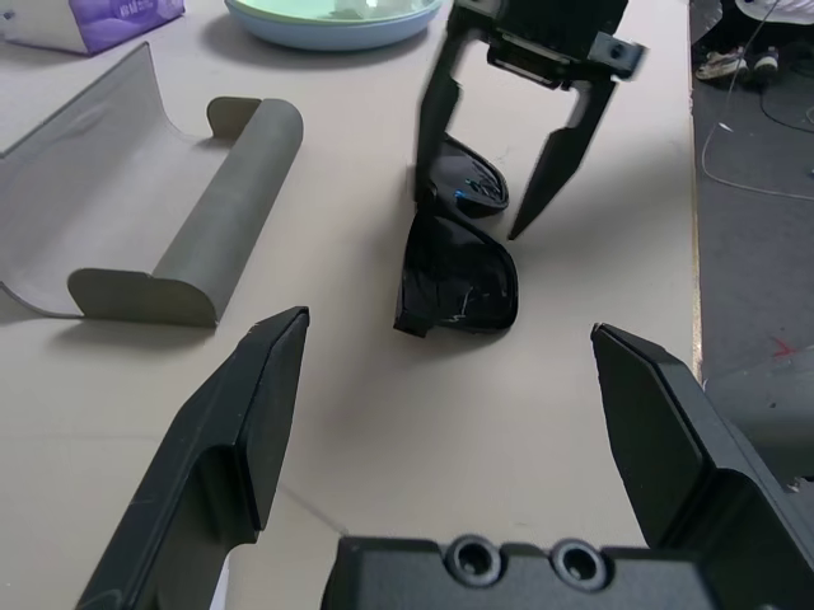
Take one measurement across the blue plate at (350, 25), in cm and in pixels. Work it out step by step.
Physical size ≈ 15.4 cm
Opposite edges: (240, 25), (426, 26)
Apparent size = √((426 − 240)² + (26 − 25)²) = 186 px
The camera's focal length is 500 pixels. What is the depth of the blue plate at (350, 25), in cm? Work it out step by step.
Distance from the camera = focal length × physical size / apparent size = 500 × 15.4 / 186 = 41.4 cm
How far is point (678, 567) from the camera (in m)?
0.059
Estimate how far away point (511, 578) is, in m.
0.056
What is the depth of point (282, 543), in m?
0.156
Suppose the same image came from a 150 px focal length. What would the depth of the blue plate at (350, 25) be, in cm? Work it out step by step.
Distance from the camera = focal length × physical size / apparent size = 150 × 15.4 / 186 = 12.4 cm
